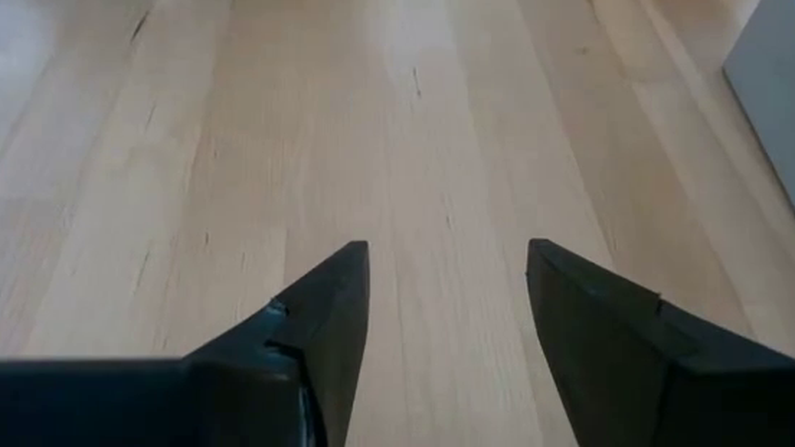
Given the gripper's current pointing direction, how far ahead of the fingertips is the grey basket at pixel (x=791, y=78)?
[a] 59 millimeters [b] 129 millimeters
[b] 129 millimeters
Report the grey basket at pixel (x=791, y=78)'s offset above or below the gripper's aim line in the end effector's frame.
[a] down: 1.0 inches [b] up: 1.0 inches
[b] up: 1.0 inches
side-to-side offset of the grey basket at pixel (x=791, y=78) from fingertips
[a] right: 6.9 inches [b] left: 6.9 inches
[a] right: 6.9 inches
